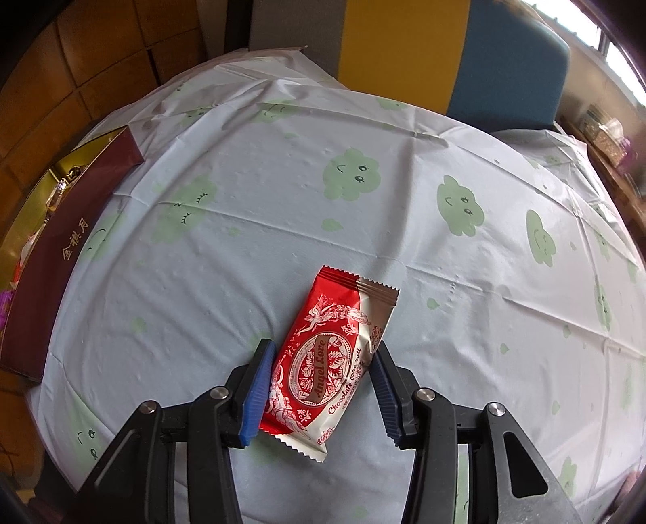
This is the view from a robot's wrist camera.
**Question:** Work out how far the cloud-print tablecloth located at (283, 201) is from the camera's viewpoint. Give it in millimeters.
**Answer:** Roughly 165 millimeters.

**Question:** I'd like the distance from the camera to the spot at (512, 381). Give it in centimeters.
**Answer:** Depth: 11.1 centimeters.

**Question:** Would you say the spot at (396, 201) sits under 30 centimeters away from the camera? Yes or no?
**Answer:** Yes.

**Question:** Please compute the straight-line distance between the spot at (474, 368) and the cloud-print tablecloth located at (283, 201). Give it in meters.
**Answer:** About 0.163 meters.

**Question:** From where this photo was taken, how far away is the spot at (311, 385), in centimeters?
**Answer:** Close to 9.9 centimeters.

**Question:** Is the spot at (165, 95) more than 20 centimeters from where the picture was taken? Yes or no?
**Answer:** Yes.

